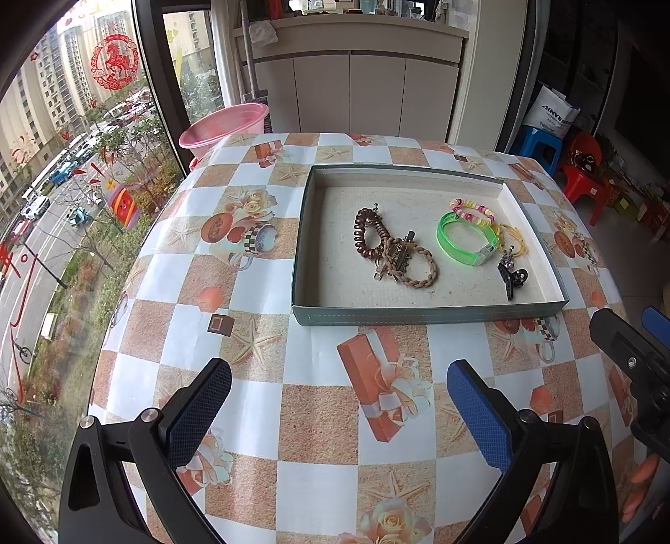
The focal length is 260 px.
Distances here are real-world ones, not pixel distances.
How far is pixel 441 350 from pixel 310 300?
0.428ft

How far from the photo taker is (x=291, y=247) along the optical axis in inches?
11.16

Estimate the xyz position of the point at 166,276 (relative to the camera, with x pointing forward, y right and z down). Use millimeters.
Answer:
(251, -197, -11)

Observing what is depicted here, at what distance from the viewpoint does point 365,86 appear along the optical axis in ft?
3.484

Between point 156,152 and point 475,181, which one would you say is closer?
point 475,181

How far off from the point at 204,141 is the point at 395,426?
982 millimetres

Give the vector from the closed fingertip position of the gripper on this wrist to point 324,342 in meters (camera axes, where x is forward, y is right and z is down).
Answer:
(0.092, -0.012, 0.015)

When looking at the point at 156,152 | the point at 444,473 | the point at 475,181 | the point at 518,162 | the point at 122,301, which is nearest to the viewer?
the point at 444,473

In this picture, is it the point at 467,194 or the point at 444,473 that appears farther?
the point at 467,194

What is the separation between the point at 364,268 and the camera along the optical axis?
10.28 inches

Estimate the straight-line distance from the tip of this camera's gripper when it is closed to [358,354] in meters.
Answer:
0.091

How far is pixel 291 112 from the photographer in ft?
3.967

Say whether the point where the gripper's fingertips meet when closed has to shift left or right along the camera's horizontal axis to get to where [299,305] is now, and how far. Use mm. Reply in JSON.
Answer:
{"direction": "left", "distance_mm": 33}

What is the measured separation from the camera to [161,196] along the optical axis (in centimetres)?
87.6

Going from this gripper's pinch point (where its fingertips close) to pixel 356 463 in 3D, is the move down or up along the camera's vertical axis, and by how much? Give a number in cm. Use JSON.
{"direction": "down", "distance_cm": 10.2}

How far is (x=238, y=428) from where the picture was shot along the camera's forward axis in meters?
0.179

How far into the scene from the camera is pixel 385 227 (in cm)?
27.8

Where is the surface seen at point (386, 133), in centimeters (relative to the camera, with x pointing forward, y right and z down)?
(130.8, 28.4, -89.9)

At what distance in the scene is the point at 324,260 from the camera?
0.880 feet

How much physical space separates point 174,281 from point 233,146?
12.10 inches

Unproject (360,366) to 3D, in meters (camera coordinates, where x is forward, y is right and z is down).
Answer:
(0.210, 0.019, 0.068)

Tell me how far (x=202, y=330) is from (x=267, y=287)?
0.079 m

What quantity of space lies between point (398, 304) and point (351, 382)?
0.085 metres

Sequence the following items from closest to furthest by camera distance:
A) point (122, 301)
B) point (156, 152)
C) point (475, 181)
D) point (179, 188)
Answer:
1. point (122, 301)
2. point (475, 181)
3. point (179, 188)
4. point (156, 152)

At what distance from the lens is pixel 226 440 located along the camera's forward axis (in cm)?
17.2

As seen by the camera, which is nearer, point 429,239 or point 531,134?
point 429,239
